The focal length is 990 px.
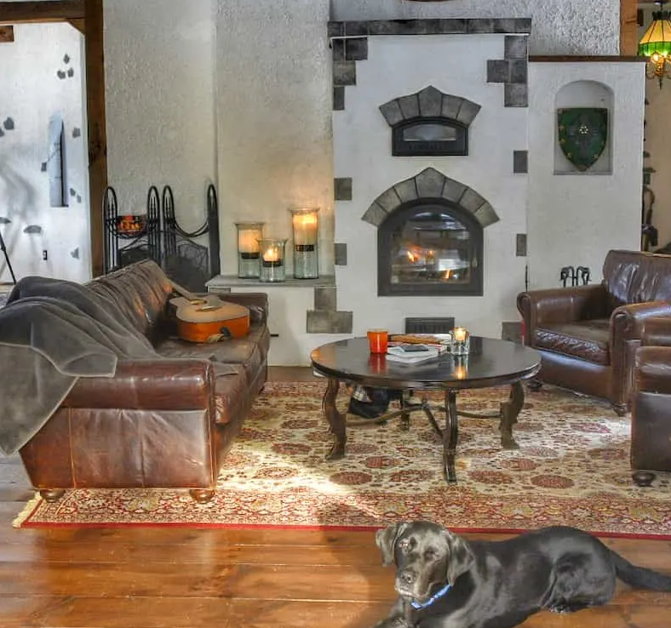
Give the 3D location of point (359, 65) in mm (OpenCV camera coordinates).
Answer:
(157, -1611, 6357)

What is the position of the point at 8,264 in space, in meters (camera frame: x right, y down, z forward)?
(-3.58, -0.55, 10.93)

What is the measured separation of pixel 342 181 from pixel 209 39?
5.22ft

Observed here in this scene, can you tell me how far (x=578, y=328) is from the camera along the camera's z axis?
537 centimetres

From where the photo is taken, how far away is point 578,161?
7.12 meters

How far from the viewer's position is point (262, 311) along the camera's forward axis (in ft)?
18.6

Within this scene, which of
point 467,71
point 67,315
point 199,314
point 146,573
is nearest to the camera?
point 146,573

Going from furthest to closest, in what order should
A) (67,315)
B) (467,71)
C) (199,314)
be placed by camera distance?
(467,71), (199,314), (67,315)

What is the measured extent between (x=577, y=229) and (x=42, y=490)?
4461mm

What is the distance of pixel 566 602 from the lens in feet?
9.53

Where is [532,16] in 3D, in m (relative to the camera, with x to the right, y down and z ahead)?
(1.39, -2.10, 6.90)

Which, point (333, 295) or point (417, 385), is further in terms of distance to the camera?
point (333, 295)

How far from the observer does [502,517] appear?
11.9 feet

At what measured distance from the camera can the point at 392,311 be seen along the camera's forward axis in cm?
650

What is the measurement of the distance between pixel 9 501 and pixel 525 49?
417 centimetres

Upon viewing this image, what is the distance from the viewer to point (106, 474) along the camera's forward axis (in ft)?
12.2

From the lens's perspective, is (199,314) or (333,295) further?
(333,295)

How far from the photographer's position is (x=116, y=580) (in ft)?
10.4

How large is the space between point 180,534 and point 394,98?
12.0 feet

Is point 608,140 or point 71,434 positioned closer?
point 71,434

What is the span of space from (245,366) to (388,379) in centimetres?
83

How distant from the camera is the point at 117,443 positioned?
3707 millimetres

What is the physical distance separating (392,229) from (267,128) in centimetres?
118
